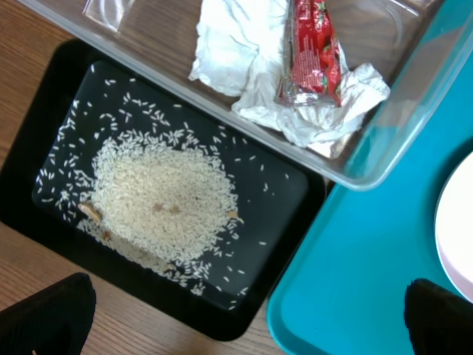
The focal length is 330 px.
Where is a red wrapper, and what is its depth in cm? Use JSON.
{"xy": [309, 88], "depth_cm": 25.9}
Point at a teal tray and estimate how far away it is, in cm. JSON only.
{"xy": [367, 249], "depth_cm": 32.4}
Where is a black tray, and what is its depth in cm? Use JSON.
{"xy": [208, 317], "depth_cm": 33.0}
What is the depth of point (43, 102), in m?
0.298
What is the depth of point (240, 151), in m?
0.319
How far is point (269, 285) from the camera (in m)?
0.322
